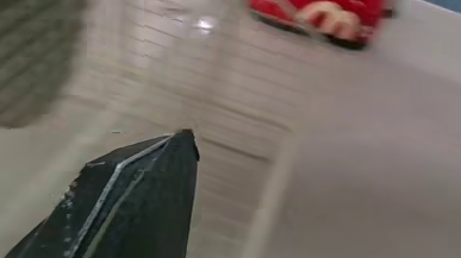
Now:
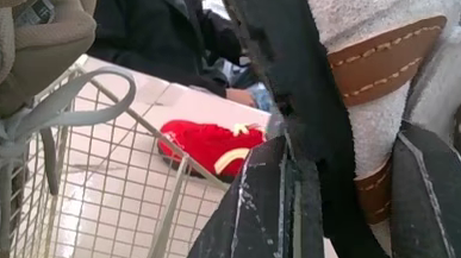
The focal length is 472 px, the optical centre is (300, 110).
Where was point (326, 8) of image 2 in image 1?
out of view
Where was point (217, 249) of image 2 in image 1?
on the gripper
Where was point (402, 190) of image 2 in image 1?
on the gripper
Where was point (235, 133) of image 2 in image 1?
out of view
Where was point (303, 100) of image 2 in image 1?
moved
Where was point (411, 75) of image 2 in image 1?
out of view
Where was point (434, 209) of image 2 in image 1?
on the gripper
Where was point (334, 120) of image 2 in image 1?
out of view
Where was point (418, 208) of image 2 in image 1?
on the gripper
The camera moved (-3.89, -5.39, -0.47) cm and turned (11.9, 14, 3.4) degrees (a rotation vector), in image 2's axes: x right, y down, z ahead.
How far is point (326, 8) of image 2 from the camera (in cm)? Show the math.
In image 1: out of view, so can't triangulate
Depth ≈ 8.1 cm
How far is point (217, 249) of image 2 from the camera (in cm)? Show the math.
In image 1: it moves with the camera, so can't triangulate
Depth ≈ 6.4 cm
